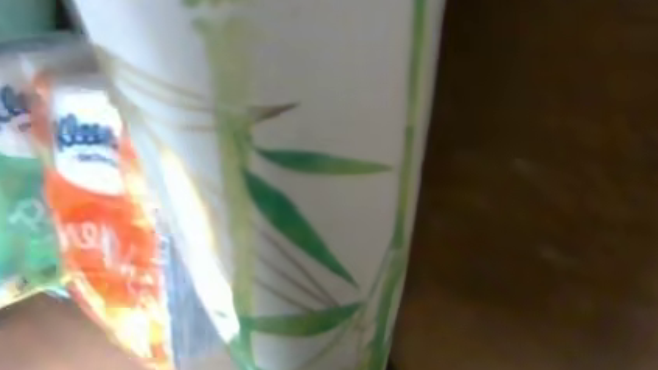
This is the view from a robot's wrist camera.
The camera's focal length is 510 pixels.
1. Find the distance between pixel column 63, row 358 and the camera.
about 270 millimetres
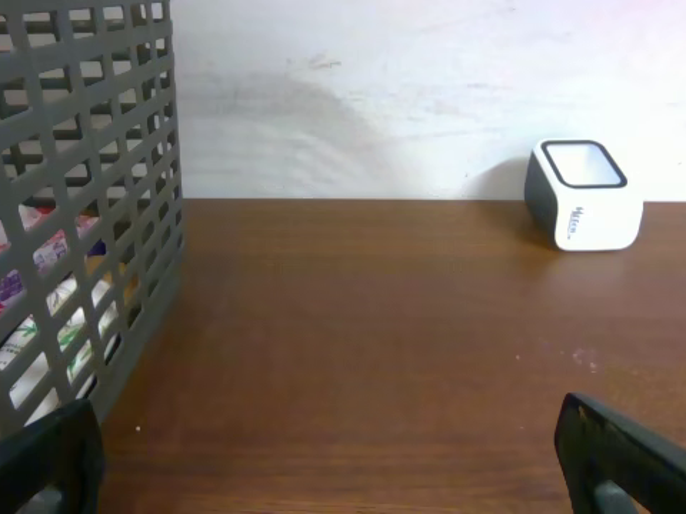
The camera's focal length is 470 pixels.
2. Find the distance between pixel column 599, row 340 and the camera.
about 377 millimetres
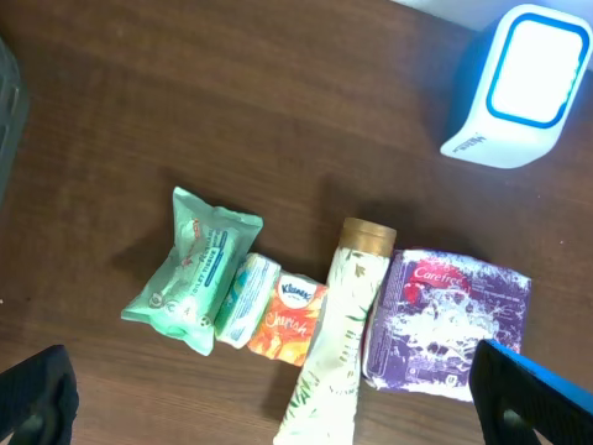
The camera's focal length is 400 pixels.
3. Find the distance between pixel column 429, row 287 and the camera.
about 343 millimetres
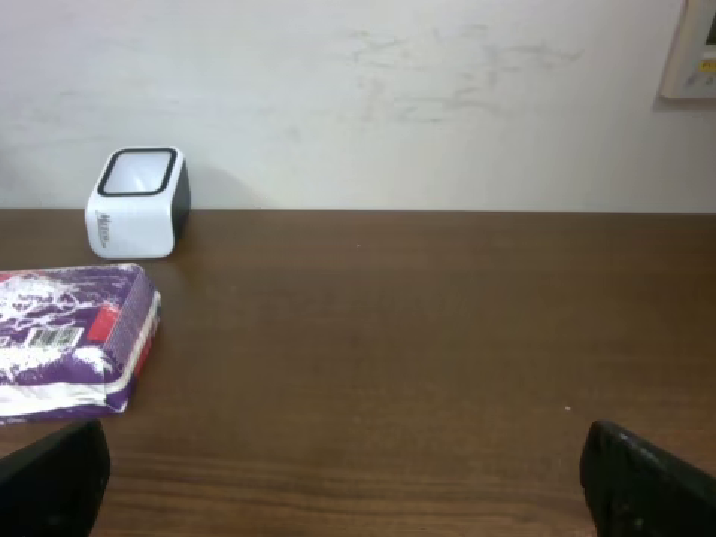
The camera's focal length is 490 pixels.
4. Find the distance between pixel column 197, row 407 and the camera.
about 329 millimetres
